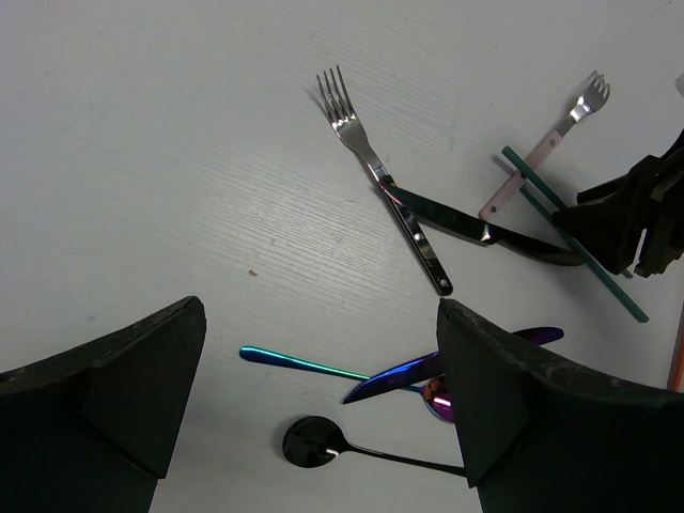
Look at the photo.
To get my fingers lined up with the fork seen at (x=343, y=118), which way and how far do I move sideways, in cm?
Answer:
right 1.2 centimeters
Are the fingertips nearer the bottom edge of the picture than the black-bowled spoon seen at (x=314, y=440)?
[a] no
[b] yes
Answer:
a
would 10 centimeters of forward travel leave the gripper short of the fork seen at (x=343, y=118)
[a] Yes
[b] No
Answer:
a
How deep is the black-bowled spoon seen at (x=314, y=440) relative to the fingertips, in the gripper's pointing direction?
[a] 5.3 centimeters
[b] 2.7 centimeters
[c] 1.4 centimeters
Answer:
c
